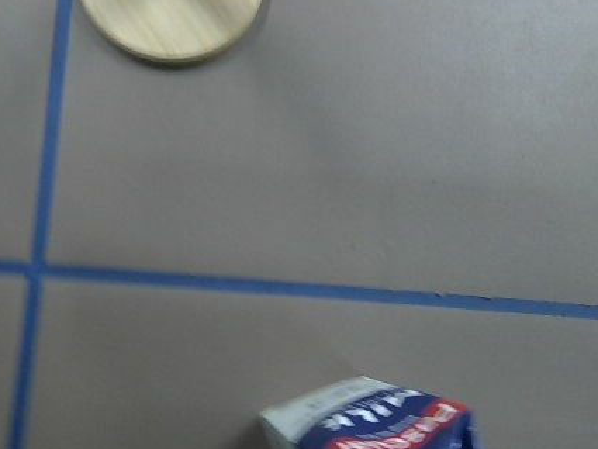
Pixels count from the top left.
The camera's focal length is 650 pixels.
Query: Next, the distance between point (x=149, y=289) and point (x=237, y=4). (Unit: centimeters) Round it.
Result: 18
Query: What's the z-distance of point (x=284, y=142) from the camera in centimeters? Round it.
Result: 41
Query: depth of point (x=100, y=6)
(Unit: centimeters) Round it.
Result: 40
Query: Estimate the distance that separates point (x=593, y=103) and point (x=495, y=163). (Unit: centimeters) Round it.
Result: 8
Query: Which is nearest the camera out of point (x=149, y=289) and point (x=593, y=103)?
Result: point (x=149, y=289)
